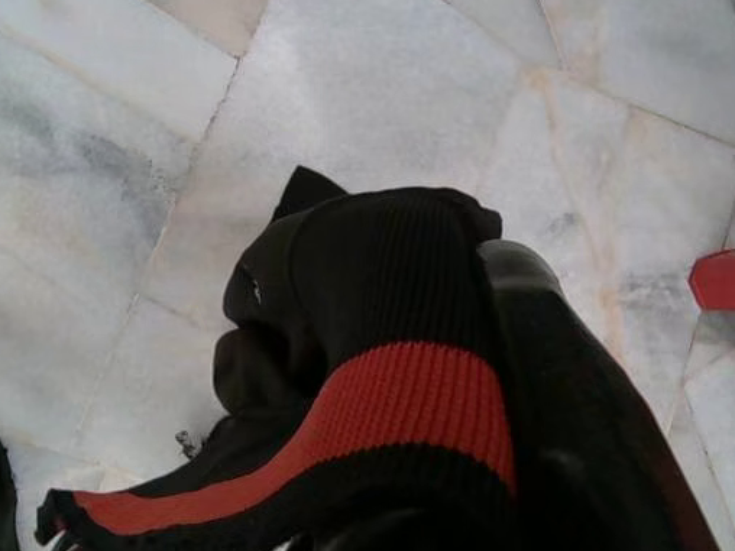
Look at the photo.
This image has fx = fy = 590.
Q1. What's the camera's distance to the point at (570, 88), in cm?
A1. 72.4 centimetres.

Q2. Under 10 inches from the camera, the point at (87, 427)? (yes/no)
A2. No.

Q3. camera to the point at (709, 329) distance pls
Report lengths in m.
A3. 0.732 metres.

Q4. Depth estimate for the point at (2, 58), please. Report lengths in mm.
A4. 645 millimetres.

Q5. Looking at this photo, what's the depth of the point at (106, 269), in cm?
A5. 63.8 centimetres.

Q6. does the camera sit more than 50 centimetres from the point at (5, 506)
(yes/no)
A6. Yes.

